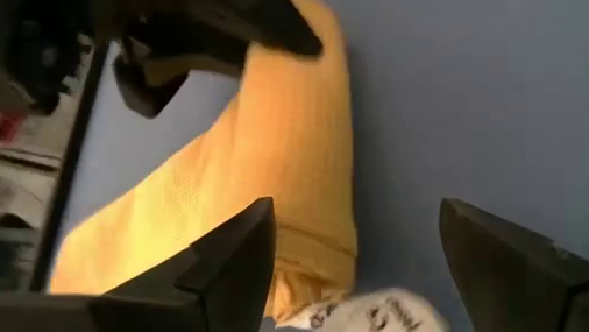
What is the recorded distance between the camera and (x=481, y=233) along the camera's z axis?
82mm

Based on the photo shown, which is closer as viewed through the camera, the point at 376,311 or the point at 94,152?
the point at 376,311

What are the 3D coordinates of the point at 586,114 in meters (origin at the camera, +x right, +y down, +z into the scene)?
(0.095, -0.017, 0.115)

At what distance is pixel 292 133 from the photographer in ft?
0.487

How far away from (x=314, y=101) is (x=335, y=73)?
0.020 metres

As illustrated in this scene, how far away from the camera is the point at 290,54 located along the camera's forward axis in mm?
164

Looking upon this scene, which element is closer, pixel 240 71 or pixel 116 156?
pixel 240 71

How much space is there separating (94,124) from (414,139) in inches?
18.40

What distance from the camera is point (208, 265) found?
7.0cm

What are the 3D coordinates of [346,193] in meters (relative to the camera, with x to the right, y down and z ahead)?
(0.021, 0.011, 0.152)

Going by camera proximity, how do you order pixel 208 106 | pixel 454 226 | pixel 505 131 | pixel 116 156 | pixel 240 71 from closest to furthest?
pixel 454 226, pixel 505 131, pixel 240 71, pixel 208 106, pixel 116 156

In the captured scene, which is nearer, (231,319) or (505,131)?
(231,319)

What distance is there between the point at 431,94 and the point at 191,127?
207mm

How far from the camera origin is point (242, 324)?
79mm

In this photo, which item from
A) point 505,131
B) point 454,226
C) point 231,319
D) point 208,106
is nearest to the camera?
point 231,319

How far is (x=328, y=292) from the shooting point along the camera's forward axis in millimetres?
143

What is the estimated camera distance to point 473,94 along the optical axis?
0.476 feet

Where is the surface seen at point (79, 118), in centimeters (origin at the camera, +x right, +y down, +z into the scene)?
(-30.1, -6.8, 55.1)

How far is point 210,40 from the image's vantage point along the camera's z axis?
187 mm

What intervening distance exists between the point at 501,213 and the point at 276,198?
0.260ft

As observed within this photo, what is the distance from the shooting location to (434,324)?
0.426ft

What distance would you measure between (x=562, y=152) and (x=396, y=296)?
7.8cm

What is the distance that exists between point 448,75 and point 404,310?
0.321ft
